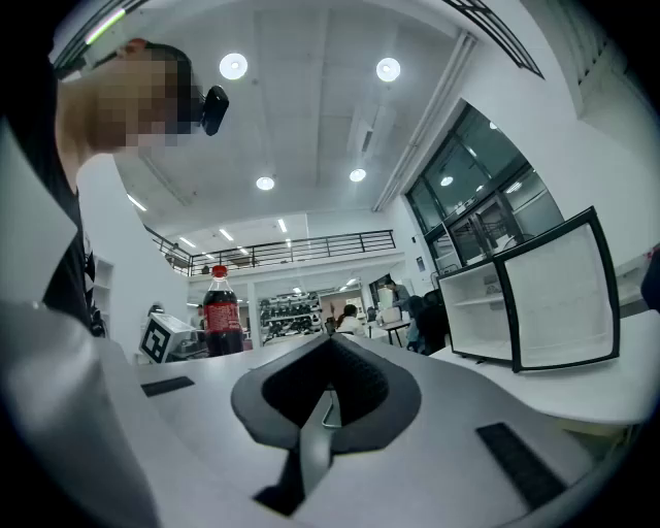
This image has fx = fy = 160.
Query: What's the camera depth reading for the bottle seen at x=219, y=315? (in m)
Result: Around 0.19m
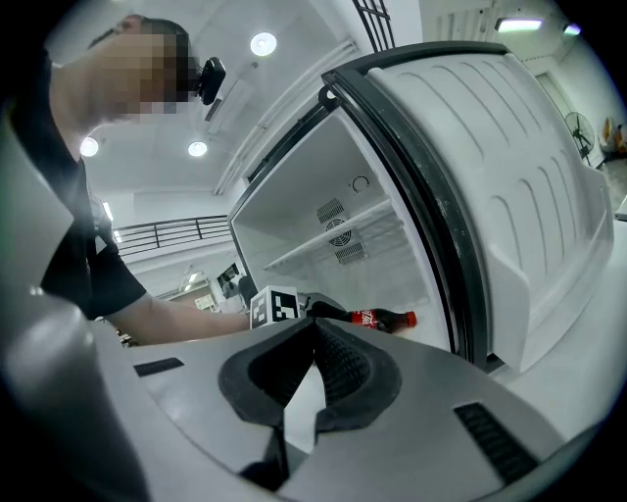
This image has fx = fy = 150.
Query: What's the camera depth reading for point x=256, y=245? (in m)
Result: Around 0.42m
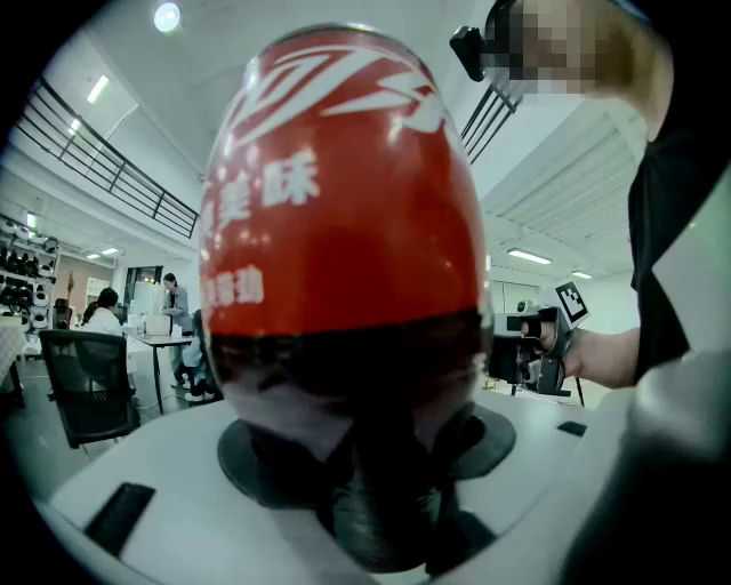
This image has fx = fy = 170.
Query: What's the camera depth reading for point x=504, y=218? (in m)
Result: Around 2.00m
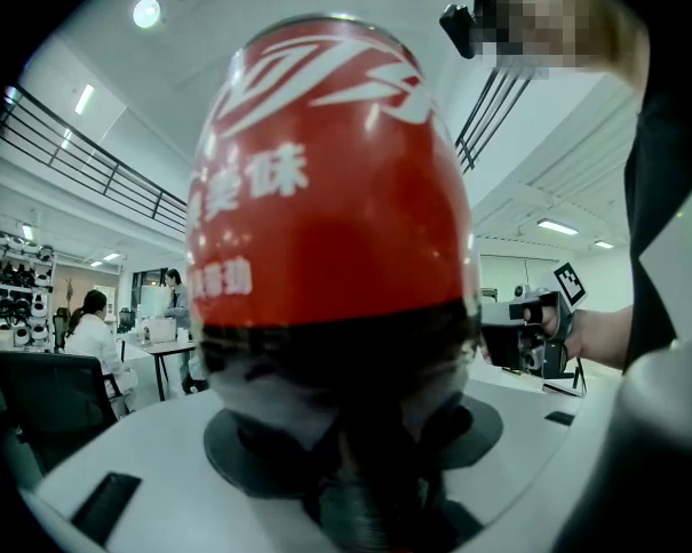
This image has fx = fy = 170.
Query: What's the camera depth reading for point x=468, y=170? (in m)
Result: Around 2.00m
